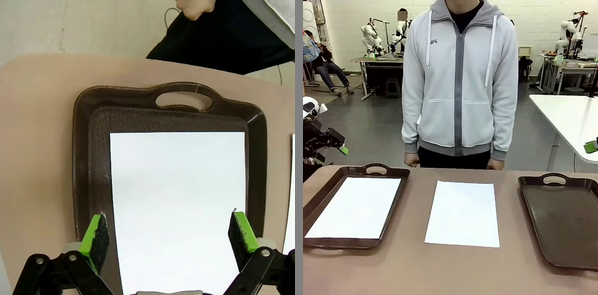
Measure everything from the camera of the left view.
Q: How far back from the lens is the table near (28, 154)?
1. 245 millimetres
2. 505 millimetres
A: 1
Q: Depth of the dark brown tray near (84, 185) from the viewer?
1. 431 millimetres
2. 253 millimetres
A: 2
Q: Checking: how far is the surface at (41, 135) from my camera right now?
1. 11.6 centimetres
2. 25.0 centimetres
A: 2
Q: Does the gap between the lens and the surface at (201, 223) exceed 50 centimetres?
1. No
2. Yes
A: 1
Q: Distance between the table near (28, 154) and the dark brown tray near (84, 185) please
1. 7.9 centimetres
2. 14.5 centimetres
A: 1
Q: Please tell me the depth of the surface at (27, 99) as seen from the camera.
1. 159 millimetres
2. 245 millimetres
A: 2
